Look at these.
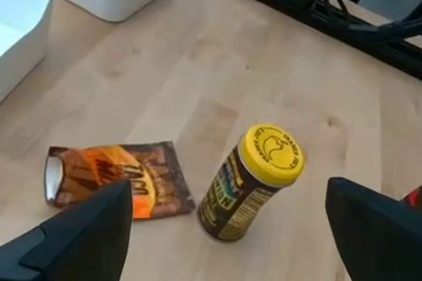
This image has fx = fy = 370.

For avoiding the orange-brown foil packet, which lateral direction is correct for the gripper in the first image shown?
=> Right.
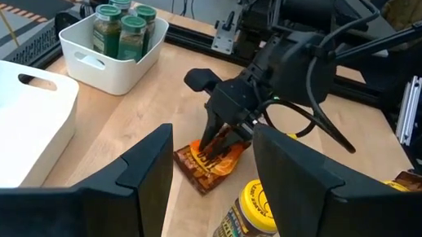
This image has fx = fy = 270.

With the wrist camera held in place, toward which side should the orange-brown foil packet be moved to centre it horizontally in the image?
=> Left.
